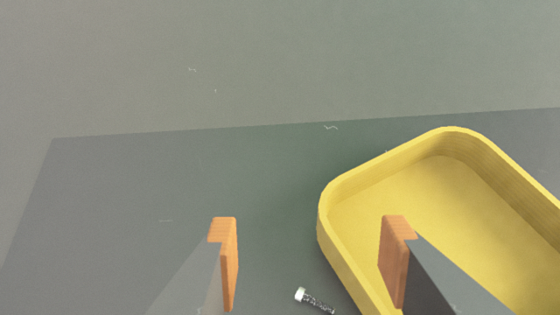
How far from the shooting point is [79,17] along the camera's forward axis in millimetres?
397

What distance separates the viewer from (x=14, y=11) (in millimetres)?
409

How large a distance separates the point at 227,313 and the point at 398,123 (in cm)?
18.6

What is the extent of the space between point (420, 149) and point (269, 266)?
0.414 ft

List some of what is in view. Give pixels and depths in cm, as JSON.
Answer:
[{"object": "bolt", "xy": [311, 300], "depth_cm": 21.5}, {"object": "tray", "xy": [451, 213], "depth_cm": 24.5}]

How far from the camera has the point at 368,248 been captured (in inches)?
9.21

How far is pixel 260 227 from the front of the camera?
24.8 cm

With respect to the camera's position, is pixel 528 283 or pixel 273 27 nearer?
pixel 528 283

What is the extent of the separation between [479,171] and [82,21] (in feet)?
1.30

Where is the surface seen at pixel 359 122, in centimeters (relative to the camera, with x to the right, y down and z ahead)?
(6.2, -2.7, 29.7)

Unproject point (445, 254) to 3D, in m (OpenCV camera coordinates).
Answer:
(0.101, 0.059, 0.230)

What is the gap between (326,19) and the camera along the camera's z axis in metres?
0.38

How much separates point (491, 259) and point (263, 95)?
0.20m

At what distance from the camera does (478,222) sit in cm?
24.1

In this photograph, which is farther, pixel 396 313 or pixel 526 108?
pixel 526 108

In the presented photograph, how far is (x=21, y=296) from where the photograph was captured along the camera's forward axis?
0.23 metres

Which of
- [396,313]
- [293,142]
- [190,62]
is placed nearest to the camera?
[396,313]

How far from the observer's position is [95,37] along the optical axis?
14.83 inches
